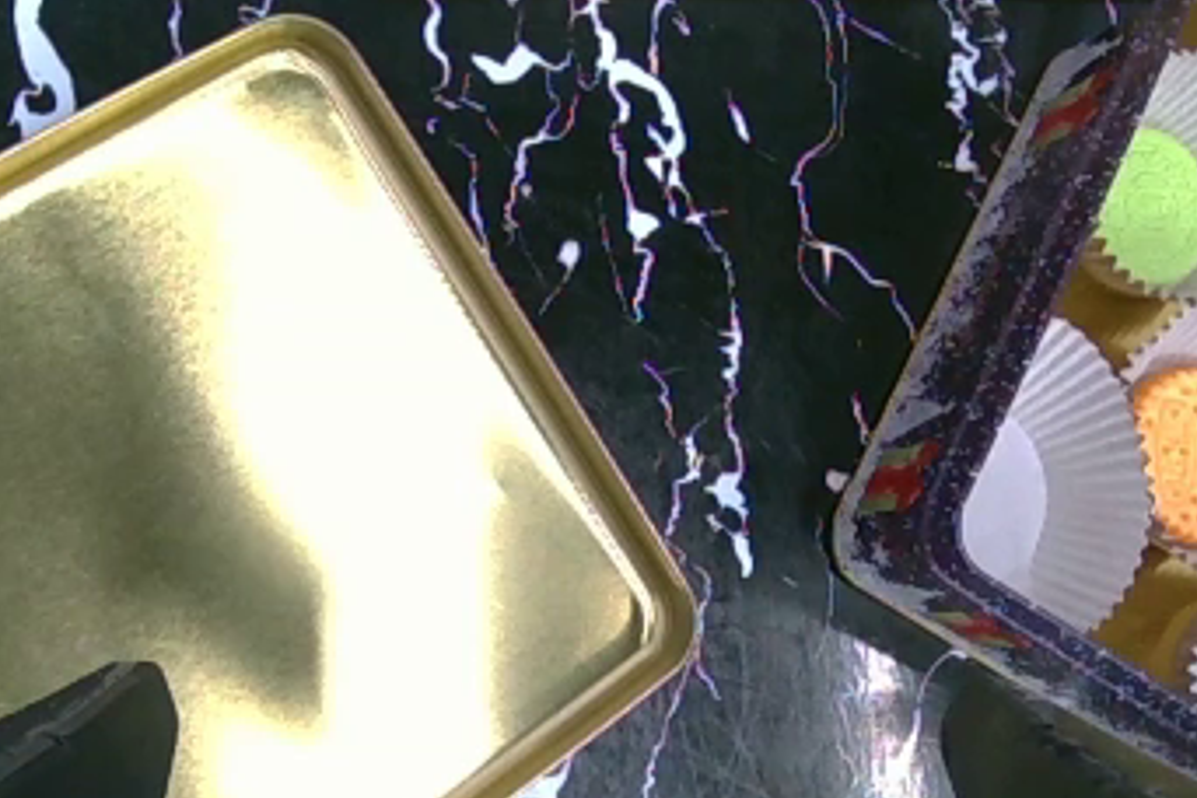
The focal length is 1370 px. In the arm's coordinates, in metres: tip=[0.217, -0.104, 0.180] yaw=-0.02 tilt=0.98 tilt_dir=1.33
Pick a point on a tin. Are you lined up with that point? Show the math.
Tin: at (943, 558)
Spot straight below the gripper: (334, 669)
Gap right in the image ≈ 0.128 m
Gap up in the image ≈ 0.028 m
Image right, in the arm's axes = (cos(yaw), sin(yaw)) = (cos(-0.02), sin(-0.02)) = (1.000, -0.020)
Image up, in the arm's axes = (-sin(yaw), cos(yaw)) = (0.020, 1.000)
Move = gap right × image right + gap up × image up = 0.128 × (1.000, -0.020) + 0.028 × (0.020, 1.000) = (0.129, 0.025) m
New position = tip + move = (0.217, -0.104) + (0.129, 0.025) = (0.346, -0.079) m
Length of the move = √(0.129² + 0.025²) = 0.131 m
Lined up (within 0.02 m)? 0.131 ≥ 0.02, so no
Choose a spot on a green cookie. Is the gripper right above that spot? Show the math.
Green cookie: at (1156, 208)
Spot straight below the gripper: (334, 669)
Gap right in the image ≈ 0.217 m
Gap up in the image ≈ 0.127 m
Image right, in the arm's axes = (cos(yaw), sin(yaw)) = (cos(-0.02), sin(-0.02)) = (1.000, -0.020)
Image up, in the arm's axes = (-sin(yaw), cos(yaw)) = (0.020, 1.000)
Move = gap right × image right + gap up × image up = 0.217 × (1.000, -0.020) + 0.127 × (0.020, 1.000) = (0.220, 0.123) m
New position = tip + move = (0.217, -0.104) + (0.220, 0.123) = (0.437, 0.019) m
Length of the move = √(0.220² + 0.123²) = 0.252 m
Lined up (within 0.02 m)? 0.252 ≥ 0.02, so no
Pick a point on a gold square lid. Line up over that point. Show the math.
Gold square lid: at (155, 523)
Spot straight below the gripper: (334, 669)
Gap right in the image ≈ -0.040 m
Gap up in the image ≈ 0.032 m
Image right, in the arm's axes = (cos(yaw), sin(yaw)) = (cos(-0.02), sin(-0.02)) = (1.000, -0.020)
Image up, in the arm's axes = (-sin(yaw), cos(yaw)) = (0.020, 1.000)
Move = gap right × image right + gap up × image up = -0.040 × (1.000, -0.020) + 0.032 × (0.020, 1.000) = (-0.039, 0.033) m
New position = tip + move = (0.217, -0.104) + (-0.039, 0.033) = (0.178, -0.071) m
Length of the move = √((-0.039)² + 0.033²) = 0.051 m
Already lined up (within 0.02 m)? 0.051 ≥ 0.02, so no
